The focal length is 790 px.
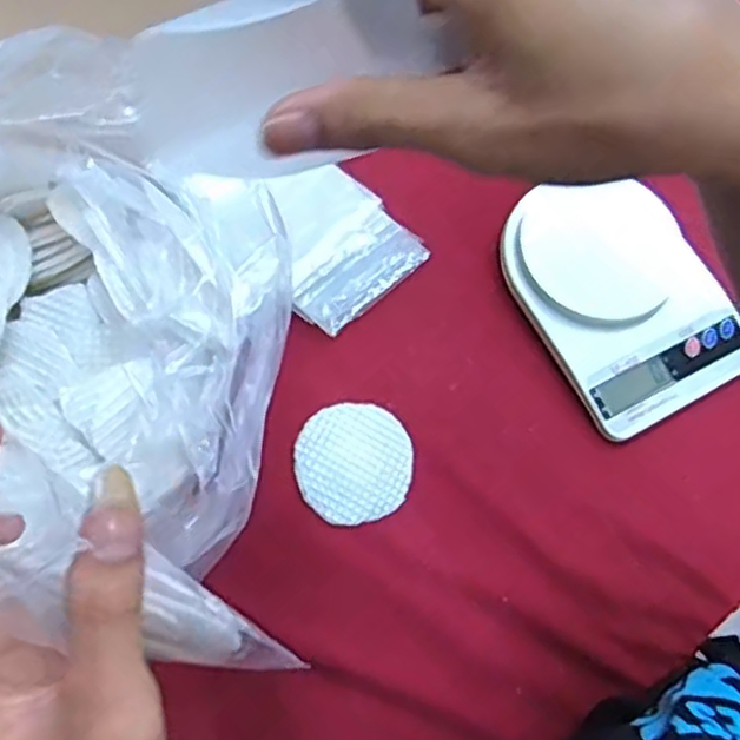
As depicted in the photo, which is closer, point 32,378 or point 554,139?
point 554,139

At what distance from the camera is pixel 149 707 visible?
0.710ft

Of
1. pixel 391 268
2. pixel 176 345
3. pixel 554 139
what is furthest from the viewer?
pixel 391 268

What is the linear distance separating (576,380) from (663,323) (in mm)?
70

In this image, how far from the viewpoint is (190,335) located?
394 millimetres

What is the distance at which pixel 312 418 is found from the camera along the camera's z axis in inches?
21.49

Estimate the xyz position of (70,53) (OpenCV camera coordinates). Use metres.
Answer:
(-0.146, -0.154, 0.369)

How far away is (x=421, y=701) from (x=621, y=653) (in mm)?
129

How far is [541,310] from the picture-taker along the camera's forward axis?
55.7 cm

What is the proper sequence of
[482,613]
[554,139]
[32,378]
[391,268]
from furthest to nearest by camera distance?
[391,268] → [482,613] → [32,378] → [554,139]

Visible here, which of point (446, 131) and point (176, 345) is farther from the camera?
point (176, 345)

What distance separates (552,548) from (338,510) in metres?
0.141

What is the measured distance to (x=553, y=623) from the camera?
514 mm

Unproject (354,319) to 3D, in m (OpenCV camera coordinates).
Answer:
(-0.011, -0.036, 0.561)

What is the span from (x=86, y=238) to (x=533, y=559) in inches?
13.40

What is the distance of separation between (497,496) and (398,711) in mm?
145

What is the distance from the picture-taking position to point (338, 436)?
54.1 centimetres

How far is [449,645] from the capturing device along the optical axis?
19.96 inches

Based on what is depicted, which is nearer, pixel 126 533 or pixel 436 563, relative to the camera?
pixel 126 533

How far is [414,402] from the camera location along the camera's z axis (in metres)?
0.552

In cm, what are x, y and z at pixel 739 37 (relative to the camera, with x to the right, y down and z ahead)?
(9.1, -8.2, 19.3)

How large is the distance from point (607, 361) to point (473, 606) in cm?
18.6

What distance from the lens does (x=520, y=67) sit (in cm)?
19.3
